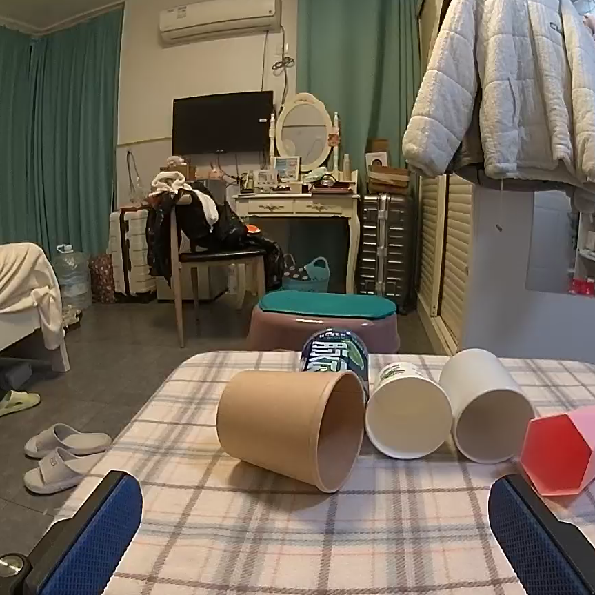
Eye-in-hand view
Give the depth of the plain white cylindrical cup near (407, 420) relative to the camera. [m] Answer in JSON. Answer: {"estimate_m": 0.34}
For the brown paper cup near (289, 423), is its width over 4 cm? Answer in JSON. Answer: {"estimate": true}
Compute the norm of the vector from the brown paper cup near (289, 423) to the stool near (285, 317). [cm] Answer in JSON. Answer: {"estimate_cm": 62}
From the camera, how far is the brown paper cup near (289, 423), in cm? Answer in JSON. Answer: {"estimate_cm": 28}
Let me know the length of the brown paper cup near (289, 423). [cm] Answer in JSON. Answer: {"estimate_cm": 12}
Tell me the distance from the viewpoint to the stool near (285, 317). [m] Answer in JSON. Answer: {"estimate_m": 0.89}
